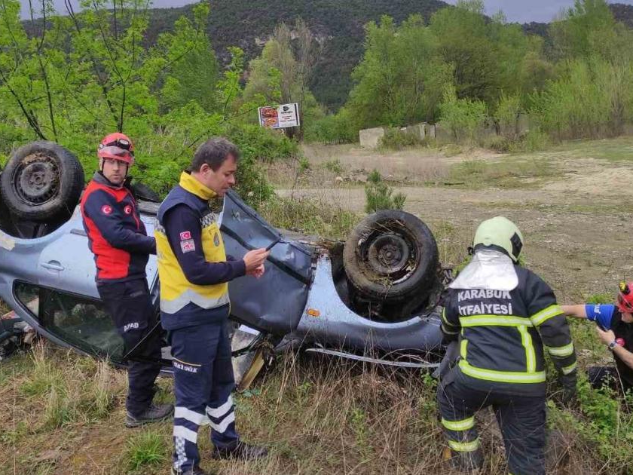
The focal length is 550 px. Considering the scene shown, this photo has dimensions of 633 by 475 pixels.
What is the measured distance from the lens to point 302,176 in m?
12.5

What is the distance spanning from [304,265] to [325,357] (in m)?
0.60

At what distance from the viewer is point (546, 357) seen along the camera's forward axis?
3.57 meters

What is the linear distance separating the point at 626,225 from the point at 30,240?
314 inches

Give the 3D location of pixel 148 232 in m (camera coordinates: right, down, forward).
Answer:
(-1.14, -0.03, 3.70)

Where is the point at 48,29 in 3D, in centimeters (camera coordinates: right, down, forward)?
(-278, -217, 562)

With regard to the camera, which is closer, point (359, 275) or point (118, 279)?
point (118, 279)

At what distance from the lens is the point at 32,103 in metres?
5.36

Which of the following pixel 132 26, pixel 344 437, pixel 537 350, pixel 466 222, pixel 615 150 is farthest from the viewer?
pixel 615 150

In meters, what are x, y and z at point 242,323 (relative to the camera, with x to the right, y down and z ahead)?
(-0.46, 0.53, 3.39)

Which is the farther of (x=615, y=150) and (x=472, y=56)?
(x=472, y=56)

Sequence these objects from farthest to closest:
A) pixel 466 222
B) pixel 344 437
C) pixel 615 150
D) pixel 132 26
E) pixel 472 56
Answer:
pixel 472 56, pixel 615 150, pixel 466 222, pixel 132 26, pixel 344 437

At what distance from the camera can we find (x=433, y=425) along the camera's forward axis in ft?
10.1

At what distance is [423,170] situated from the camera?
1691cm

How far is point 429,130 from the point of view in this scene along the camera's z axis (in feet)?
103

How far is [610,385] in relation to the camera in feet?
11.8

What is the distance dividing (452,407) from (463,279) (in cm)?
64

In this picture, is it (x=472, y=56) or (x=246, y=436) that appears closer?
(x=246, y=436)

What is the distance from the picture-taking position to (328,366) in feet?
11.6

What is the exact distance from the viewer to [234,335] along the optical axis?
3453 millimetres

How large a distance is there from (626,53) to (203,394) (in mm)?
40317

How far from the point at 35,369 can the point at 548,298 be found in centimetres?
346

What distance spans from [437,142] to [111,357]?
86.0 feet
